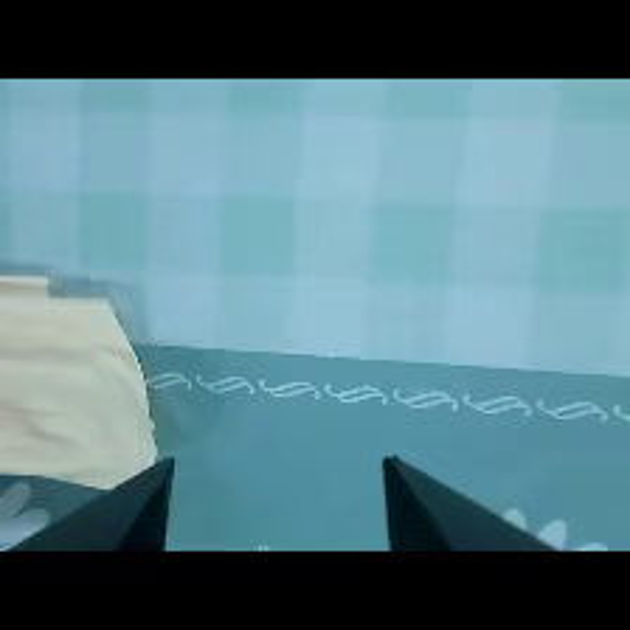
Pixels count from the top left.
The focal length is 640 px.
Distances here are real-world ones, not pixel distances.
Operator: The point at (592, 181) is how far from the point at (558, 378)?
Robot: The actual distance between the point at (558, 378) and the point at (592, 181) is close to 0.096 meters.
Operator: What's the distance between the point at (282, 350) and the point at (229, 248)?
Robot: The point at (229, 248) lies at a distance from the point at (282, 350) of about 0.061 meters.
Operator: how far between the point at (352, 184) and the point at (426, 299)
Robot: In the real scene, the point at (352, 184) and the point at (426, 299) are separated by 0.070 meters, point to point.
Operator: What's the camera depth reading for the point at (229, 248)?
Robot: The estimated depth of the point at (229, 248) from the camera is 0.345 meters.
Operator: camera to the point at (426, 299) distance pls
Robot: The point at (426, 299) has a depth from the camera of 0.331 meters.
Operator: How far into the scene is the point at (282, 350), counting from the camera?
Robot: Measured from the camera, the point at (282, 350) is 0.348 meters away.
Operator: The point at (352, 184) — depth?
Robot: From where the picture was taken, the point at (352, 184) is about 0.328 meters away.
Operator: Say the depth of the point at (558, 378).
Robot: The distance between the lens and the point at (558, 378) is 0.324 meters.
